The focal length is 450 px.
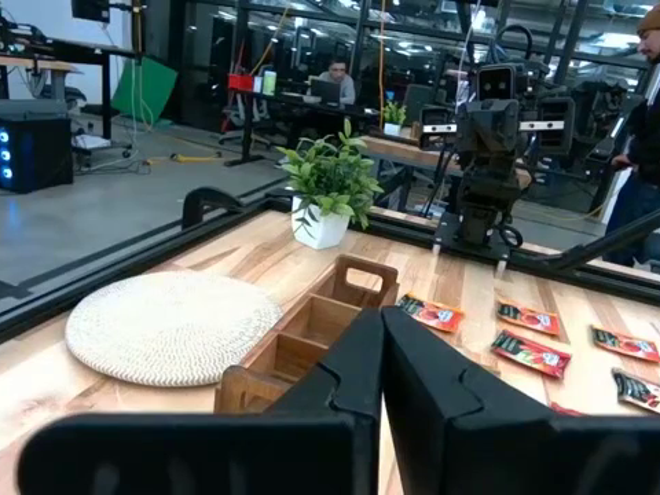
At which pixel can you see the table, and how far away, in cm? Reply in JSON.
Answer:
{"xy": [484, 300], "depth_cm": 60.1}

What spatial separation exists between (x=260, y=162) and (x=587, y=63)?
296.1 cm

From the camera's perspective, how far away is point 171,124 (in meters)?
4.679

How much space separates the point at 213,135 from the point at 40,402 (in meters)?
4.527

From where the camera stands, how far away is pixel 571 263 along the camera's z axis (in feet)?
2.408

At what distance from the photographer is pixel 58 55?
3.048 m

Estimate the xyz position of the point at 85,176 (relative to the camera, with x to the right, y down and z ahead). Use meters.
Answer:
(-1.924, -0.559, 3.557)

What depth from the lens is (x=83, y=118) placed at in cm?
388.8

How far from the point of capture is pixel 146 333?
15.69 inches

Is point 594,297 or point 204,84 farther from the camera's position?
point 204,84

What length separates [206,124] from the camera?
14.656ft

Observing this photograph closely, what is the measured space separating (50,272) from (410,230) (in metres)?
1.923

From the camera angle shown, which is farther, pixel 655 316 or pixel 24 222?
pixel 24 222

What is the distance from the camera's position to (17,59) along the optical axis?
268.9 centimetres

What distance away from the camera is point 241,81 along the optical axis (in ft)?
12.881

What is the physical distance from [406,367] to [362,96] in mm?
3991

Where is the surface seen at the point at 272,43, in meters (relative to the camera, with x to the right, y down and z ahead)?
(-0.516, -1.853, 4.065)

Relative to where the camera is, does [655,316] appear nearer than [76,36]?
Yes
